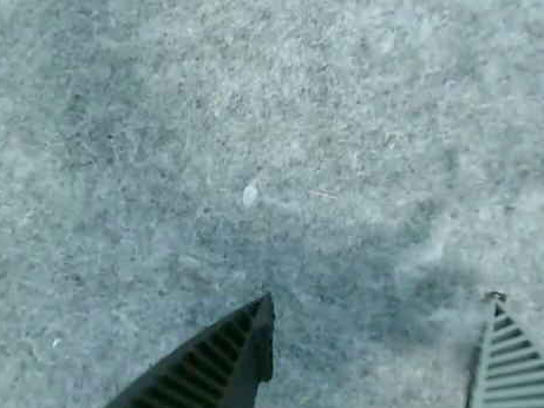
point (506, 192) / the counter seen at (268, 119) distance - 2.6 inches
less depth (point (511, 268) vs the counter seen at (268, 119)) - Point (511, 268)
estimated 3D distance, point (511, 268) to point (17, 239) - 5.5 inches
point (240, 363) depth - 4.2 inches
